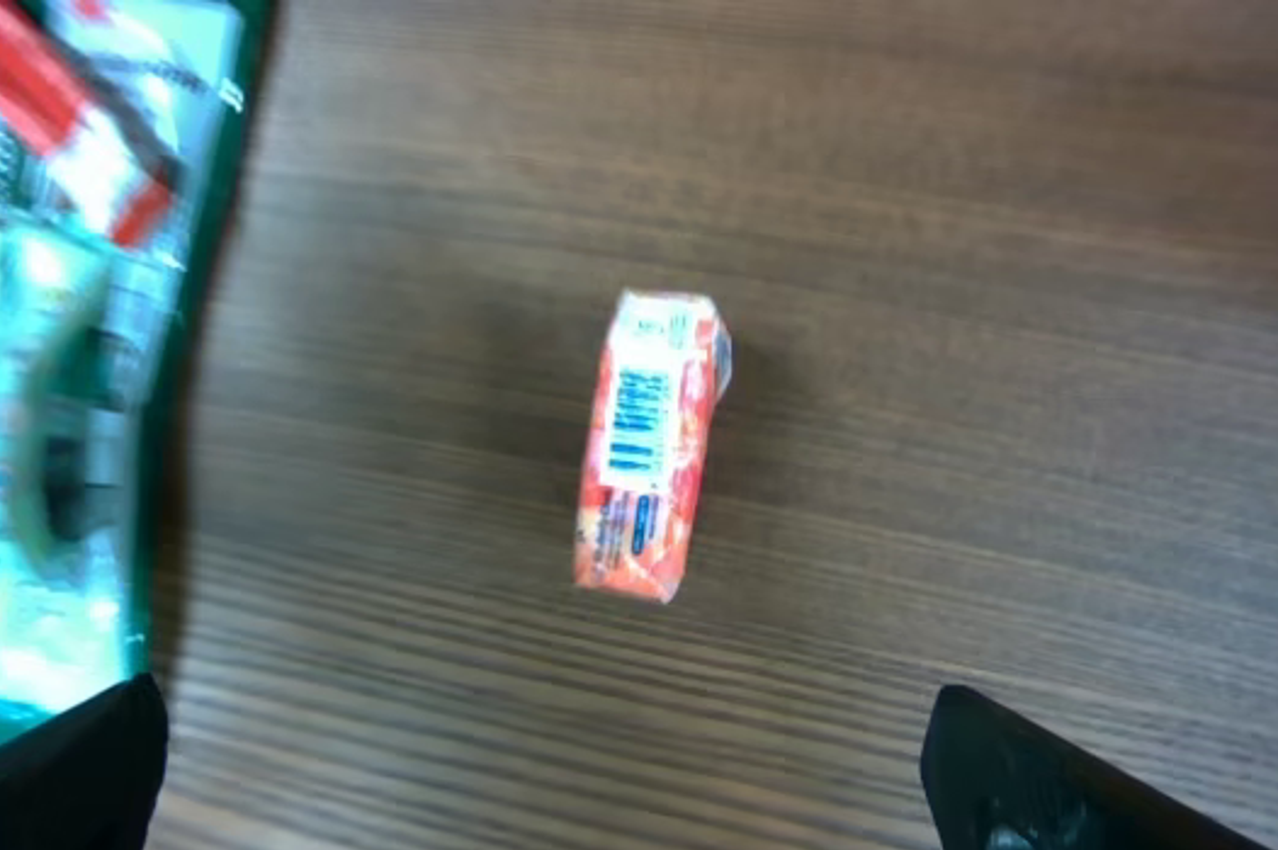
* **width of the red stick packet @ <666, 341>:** 2.8 cm
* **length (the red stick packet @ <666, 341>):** 7.2 cm
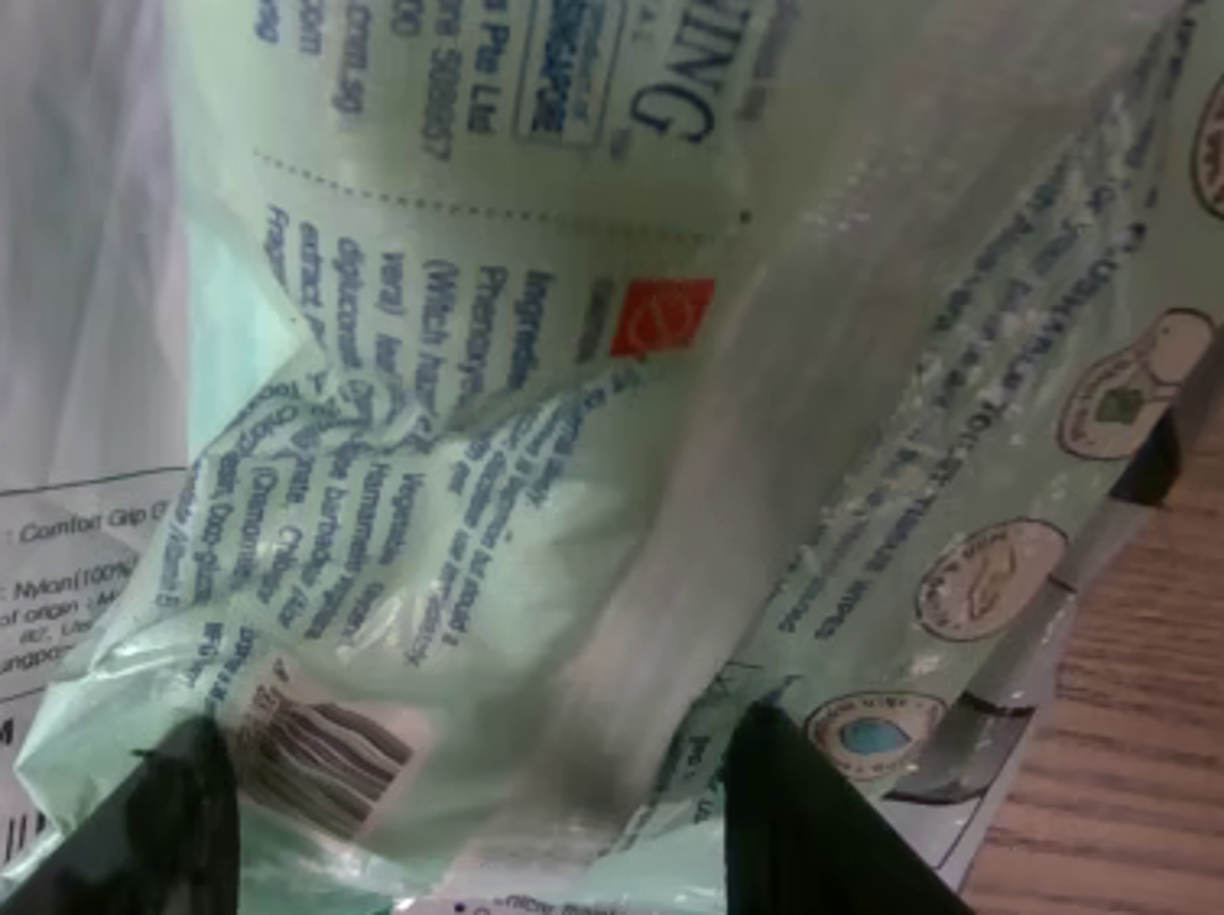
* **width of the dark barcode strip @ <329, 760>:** 1.1 cm
